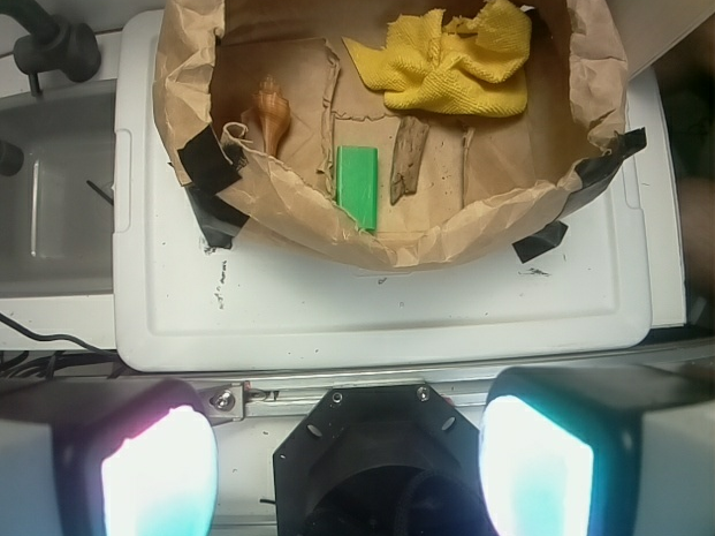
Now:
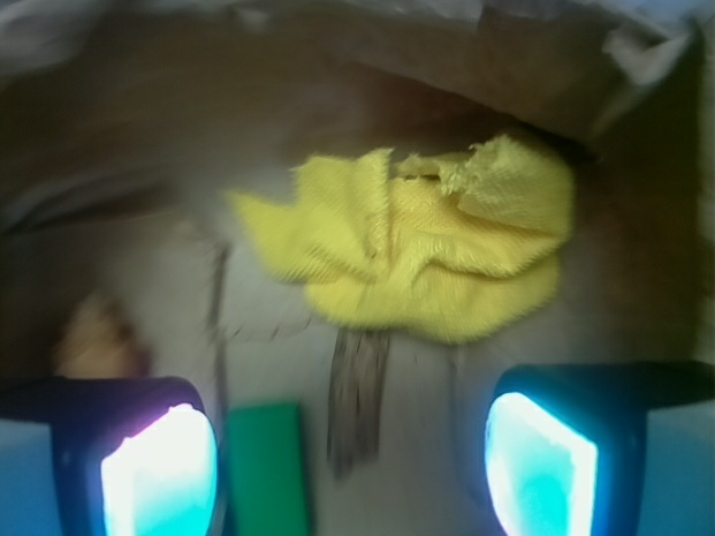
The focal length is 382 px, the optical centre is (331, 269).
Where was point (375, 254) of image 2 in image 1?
[433, 57]
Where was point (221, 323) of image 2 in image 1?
[334, 108]
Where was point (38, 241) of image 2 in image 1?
[229, 53]
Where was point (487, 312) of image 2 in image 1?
[486, 101]
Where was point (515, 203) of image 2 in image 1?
[502, 31]
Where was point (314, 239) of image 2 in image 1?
[398, 57]
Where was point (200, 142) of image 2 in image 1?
[339, 7]
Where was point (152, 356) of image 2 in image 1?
[291, 122]
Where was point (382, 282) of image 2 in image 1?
[434, 73]
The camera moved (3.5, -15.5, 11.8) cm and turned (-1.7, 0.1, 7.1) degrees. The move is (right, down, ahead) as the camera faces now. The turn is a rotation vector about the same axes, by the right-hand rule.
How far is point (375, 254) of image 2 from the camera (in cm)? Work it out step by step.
In image 1: (433, 57)
Lens distortion: small
Without the rotation = (433, 57) rotated by (1.7, -0.1, -7.1) degrees = (406, 31)
Parallax in y = 31 - 254 = -223 px
Pixels from centre = 31 - 269 = -238 px
Depth = (focal length · move down - pixels from centre · move ahead) / parallax = (382 · (-15.5) - (-238) · 11.8) / (-223) = (-5921 - (-2808.4)) / (-223) = -3112.6 / (-223) = 14.0 cm
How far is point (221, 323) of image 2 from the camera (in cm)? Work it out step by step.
In image 1: (334, 108)
Lens distortion: small
Without the rotation = (334, 108) rotated by (1.7, -0.1, -7.1) degrees = (312, 95)
Parallax in y = 95 - 323 = -228 px
Pixels from centre = 95 - 269 = -174 px
Depth = (focal length · move down - pixels from centre · move ahead) / parallax = (382 · (-15.5) - (-174) · 11.8) / (-228) = (-5921 - (-2053.2)) / (-228) = -3867.8 / (-228) = 17.0 cm
